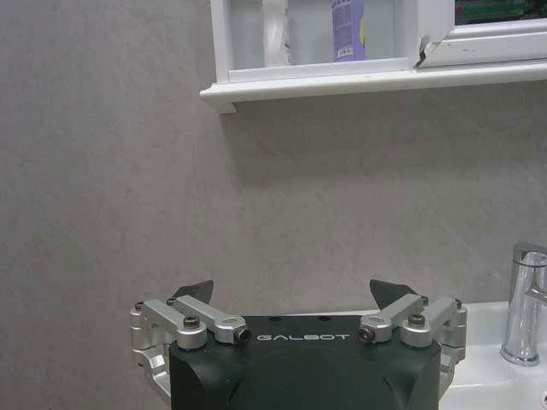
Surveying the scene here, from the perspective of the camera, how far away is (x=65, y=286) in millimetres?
609

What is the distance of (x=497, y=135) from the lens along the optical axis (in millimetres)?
555

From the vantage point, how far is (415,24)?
0.443m

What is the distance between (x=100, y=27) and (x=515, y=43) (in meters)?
0.624

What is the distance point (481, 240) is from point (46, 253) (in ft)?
2.551

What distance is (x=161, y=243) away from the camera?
59.5 centimetres

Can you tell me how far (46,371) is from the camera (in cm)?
63.0

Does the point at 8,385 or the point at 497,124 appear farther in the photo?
the point at 8,385

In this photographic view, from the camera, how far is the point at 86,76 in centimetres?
56.4

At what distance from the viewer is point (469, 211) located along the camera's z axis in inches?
22.53

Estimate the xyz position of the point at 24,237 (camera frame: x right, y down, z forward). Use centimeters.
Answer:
(-45.7, 5.2, 60.1)

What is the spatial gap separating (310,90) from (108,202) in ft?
1.312

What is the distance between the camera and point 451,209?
0.573 m

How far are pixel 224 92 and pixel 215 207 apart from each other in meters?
0.210

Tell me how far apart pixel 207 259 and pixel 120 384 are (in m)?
0.303

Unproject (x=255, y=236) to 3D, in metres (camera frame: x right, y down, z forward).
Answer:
(-0.035, 0.048, 0.588)

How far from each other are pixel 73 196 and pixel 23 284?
0.196 m

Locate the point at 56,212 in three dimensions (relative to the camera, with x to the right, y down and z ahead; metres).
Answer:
(-0.393, 0.006, 0.593)

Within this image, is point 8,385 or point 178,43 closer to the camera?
point 178,43

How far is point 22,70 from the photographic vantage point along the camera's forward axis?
566mm
